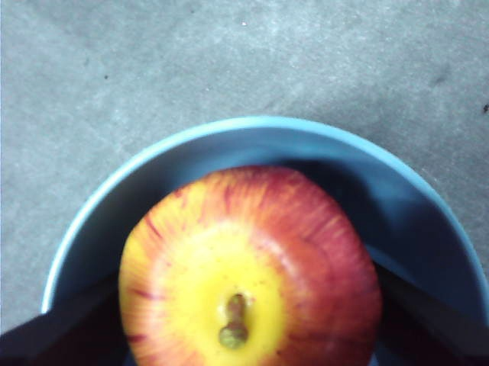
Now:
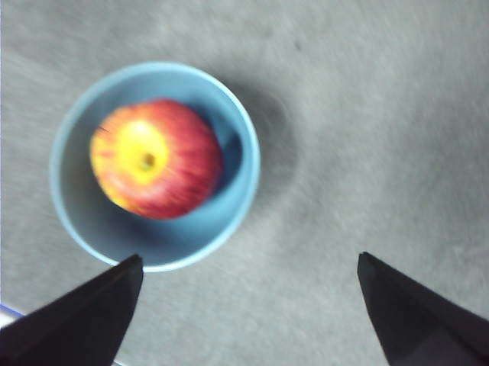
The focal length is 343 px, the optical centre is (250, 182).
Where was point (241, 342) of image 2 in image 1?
out of view
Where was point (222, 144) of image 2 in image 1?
hidden
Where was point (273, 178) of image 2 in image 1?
hidden
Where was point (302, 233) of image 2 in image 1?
out of view
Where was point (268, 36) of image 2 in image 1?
[444, 84]
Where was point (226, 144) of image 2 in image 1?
hidden
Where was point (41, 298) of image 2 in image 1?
out of view
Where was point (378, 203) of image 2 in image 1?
out of view
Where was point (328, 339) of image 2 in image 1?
out of view
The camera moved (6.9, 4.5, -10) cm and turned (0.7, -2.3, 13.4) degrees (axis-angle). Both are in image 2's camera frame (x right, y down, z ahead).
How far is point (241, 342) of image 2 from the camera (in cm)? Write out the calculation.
Match in image 1: out of view, so can't triangulate
Depth by eye ≈ 23.1 cm
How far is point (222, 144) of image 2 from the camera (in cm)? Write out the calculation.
Match in image 1: hidden, so can't triangulate
Depth by eye ≈ 24.2 cm
